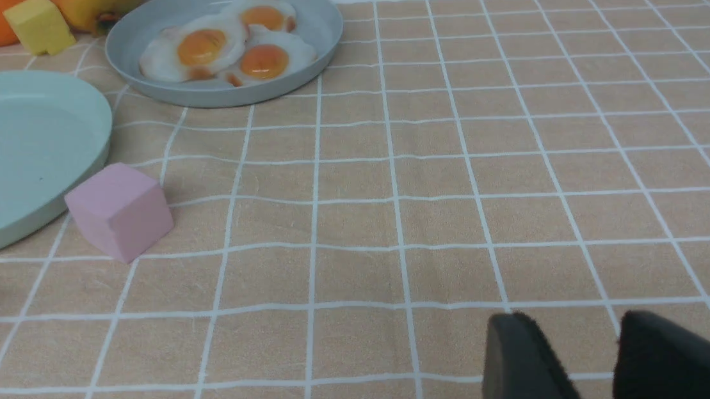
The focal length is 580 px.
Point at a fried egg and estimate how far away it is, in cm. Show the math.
Location: (194, 48)
Edges: (139, 69), (248, 33)
Size in the image = √((248 - 139)² + (69 - 33)²) = 115 px
Physical size ≈ 9.0 cm
Depth = focal length × physical size / size in the image = 580 × 9.0 / 115 = 45.4 cm
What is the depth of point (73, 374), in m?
0.264
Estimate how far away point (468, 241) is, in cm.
31.3
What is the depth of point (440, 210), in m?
0.332
